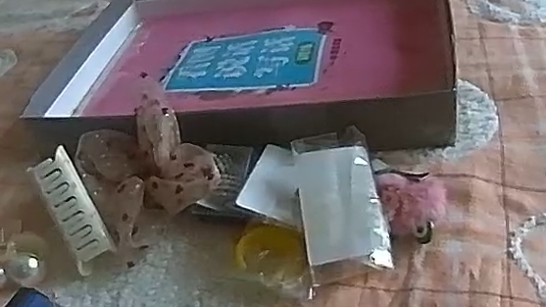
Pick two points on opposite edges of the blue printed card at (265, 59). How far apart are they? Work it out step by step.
True size ≈ 12.3 cm
Edge pixels: (173, 68), (319, 55)
Size in pixels = √((319 - 173)² + (68 - 55)²) = 147 px
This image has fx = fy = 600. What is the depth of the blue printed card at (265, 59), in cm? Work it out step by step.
Distance = focal length × true size / size in pixels = 600 × 12.3 / 147 = 50.2 cm
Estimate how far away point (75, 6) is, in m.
0.648
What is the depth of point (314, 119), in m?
0.361
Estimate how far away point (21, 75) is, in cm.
53.6
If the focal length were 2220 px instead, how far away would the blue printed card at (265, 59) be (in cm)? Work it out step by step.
Distance = focal length × true size / size in pixels = 2220 × 12.3 / 147 = 185.8 cm
